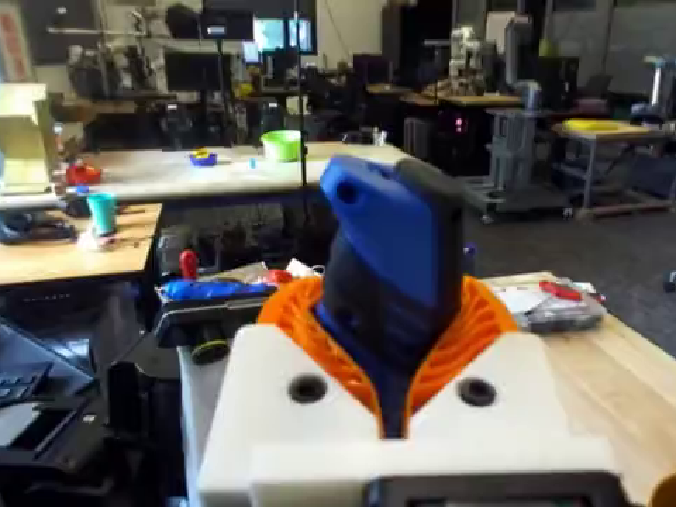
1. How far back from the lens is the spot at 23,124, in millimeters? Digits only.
2245
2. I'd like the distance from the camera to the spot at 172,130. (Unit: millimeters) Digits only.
3570
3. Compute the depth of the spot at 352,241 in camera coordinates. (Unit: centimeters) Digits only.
13.7
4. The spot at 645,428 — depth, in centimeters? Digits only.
59.9
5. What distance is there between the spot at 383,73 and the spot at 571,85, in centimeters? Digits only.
205.7
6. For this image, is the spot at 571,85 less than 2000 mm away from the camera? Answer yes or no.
no
